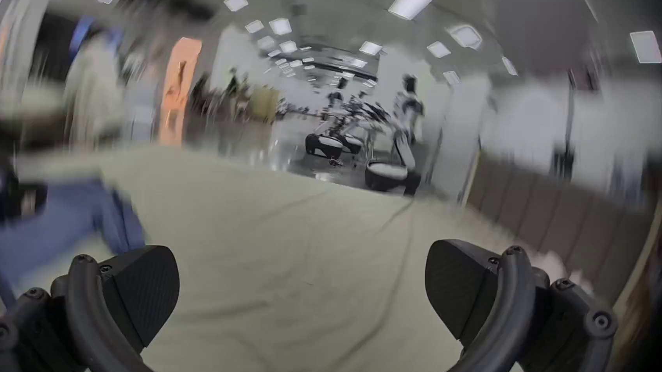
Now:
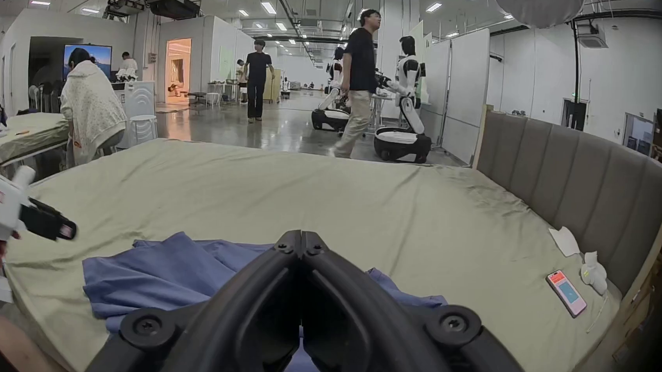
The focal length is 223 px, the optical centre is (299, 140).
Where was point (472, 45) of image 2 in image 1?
[471, 89]
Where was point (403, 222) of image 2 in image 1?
[397, 249]
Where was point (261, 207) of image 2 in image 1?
[265, 222]
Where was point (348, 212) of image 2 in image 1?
[347, 236]
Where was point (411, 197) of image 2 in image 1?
[404, 228]
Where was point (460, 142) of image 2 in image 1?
[448, 180]
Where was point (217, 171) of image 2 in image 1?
[220, 181]
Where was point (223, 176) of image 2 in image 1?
[226, 187]
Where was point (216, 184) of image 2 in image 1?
[220, 194]
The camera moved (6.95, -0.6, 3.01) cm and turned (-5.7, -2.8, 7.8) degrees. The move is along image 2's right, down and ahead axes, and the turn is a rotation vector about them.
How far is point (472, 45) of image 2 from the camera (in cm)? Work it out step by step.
In image 1: (471, 89)
Lens distortion: too large to triangulate
Estimated depth ≈ 218.0 cm
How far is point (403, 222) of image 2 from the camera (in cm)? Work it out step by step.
In image 1: (397, 249)
Lens distortion: too large to triangulate
Estimated depth ≈ 56.8 cm
